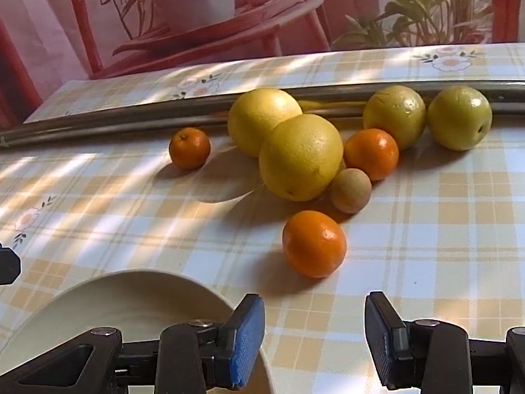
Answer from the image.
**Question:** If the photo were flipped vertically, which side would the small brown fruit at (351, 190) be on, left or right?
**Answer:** right

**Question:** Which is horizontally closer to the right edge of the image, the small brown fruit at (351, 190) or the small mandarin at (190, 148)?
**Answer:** the small brown fruit

